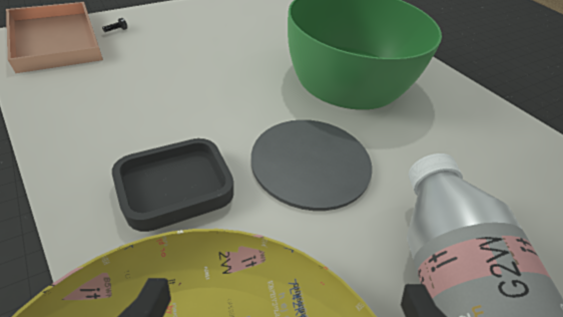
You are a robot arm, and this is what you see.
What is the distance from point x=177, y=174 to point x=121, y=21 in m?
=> 0.227m
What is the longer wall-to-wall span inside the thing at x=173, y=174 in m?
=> 0.062m
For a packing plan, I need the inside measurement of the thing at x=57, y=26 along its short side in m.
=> 0.068m
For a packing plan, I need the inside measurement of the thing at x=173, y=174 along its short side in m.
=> 0.048m
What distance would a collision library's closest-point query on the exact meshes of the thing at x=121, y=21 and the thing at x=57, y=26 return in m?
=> 0.009m
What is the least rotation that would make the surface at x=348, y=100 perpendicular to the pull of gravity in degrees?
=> 66 deg
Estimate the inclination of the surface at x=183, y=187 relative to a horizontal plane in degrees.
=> 0 deg
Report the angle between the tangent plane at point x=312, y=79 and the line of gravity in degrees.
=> 19 deg
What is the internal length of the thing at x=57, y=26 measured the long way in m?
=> 0.098m
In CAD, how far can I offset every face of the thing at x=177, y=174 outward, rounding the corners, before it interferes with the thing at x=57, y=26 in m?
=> 0.151m
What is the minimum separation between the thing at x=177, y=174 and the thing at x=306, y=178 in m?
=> 0.018m
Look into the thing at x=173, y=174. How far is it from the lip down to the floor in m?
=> 0.008m
